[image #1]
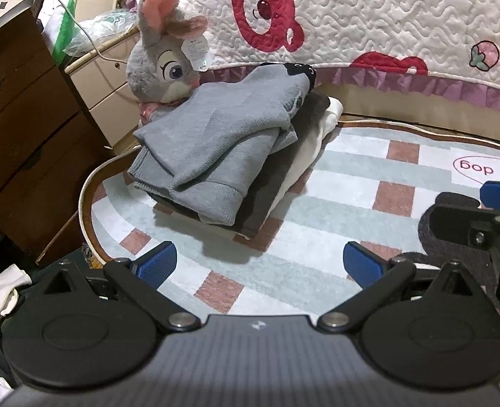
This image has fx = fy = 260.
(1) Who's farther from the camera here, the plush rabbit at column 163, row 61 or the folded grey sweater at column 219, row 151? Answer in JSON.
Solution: {"result": "plush rabbit"}
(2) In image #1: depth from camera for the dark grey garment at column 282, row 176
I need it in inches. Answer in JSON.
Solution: {"result_in": 17.1}
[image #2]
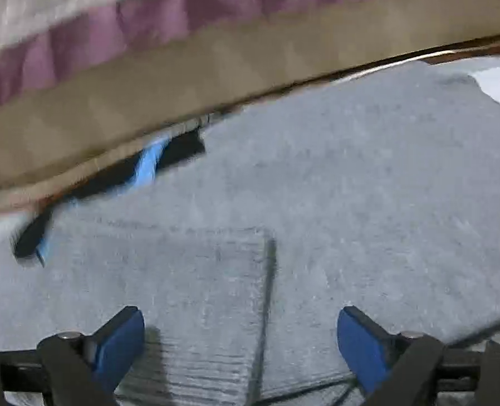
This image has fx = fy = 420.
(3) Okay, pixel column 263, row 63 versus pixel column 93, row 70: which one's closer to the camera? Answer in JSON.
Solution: {"result": "pixel column 93, row 70"}
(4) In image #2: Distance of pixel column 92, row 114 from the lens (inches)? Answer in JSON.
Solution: {"result_in": 14.6}
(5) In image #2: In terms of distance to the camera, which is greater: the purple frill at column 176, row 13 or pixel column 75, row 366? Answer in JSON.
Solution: {"result": "purple frill at column 176, row 13"}
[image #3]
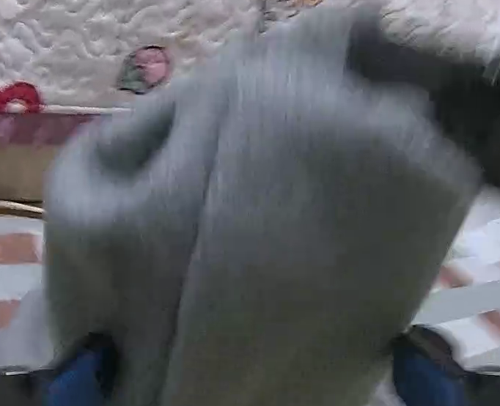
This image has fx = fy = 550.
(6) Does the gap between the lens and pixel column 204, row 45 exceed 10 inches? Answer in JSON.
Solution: {"result": true}
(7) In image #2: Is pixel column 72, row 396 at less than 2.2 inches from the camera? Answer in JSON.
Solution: {"result": false}
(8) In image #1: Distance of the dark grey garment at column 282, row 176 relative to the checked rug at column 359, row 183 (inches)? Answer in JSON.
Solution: {"result_in": 6.1}
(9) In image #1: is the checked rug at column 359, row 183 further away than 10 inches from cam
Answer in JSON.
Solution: {"result": true}
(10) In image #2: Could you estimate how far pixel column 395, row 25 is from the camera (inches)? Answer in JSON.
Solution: {"result_in": 16.3}
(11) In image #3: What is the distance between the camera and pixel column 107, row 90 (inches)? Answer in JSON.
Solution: {"result_in": 27.2}
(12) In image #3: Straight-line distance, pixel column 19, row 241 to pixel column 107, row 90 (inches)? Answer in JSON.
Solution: {"result_in": 8.9}
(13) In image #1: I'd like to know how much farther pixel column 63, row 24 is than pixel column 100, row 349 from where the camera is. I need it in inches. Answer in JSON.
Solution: {"result_in": 17.8}
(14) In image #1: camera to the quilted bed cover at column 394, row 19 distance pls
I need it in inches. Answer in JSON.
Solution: {"result_in": 14.0}
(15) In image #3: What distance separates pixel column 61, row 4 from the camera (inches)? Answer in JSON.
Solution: {"result_in": 24.1}
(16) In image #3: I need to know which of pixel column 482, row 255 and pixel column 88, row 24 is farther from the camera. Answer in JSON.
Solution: {"result": "pixel column 482, row 255"}
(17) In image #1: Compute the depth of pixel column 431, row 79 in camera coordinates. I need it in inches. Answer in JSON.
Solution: {"result_in": 15.9}
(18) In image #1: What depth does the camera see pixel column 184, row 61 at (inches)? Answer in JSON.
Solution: {"result_in": 21.6}
